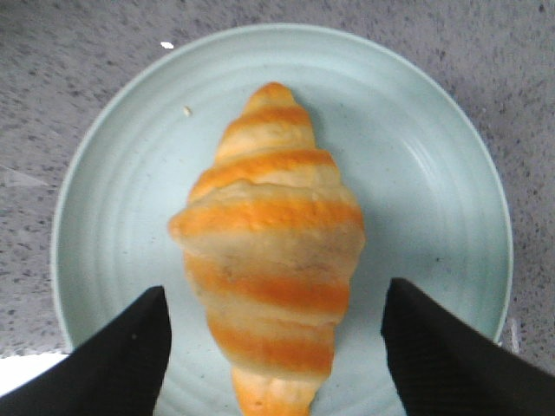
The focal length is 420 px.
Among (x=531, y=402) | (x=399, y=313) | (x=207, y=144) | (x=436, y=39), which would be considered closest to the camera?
(x=531, y=402)

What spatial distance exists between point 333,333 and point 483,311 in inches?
2.90

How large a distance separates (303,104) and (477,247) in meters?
0.111

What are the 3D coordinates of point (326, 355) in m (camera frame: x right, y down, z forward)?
(0.019, 0.064, 0.173)

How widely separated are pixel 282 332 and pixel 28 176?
0.137 meters

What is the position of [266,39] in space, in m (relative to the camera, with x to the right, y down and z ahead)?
(-0.007, -0.075, 0.201)

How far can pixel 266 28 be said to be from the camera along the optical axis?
198 millimetres

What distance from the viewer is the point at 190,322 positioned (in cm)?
19.7

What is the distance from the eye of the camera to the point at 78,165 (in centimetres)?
18.1

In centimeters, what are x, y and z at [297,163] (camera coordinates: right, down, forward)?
(0.7, -1.5, 17.7)

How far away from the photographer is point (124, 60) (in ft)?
0.696

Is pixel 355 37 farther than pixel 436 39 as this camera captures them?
No

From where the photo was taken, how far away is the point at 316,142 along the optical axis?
8.55 inches

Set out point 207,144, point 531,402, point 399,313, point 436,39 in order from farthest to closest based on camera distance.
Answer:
1. point 436,39
2. point 207,144
3. point 399,313
4. point 531,402

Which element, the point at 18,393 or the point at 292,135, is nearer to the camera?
the point at 18,393

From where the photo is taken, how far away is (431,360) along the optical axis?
0.283 feet

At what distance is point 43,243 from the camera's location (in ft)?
0.641

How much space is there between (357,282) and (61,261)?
0.135 metres

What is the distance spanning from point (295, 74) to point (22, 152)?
0.134 meters

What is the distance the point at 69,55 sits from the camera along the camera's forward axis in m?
0.209

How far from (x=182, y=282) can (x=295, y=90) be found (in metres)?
0.110

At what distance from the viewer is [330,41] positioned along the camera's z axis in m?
0.203

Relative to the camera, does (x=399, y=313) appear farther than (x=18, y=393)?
Yes
